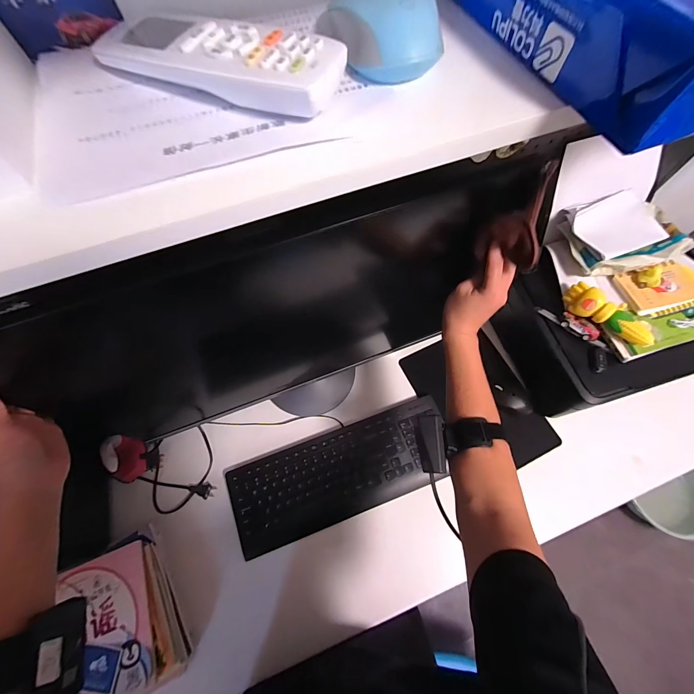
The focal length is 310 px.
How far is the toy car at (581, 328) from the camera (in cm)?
53.2
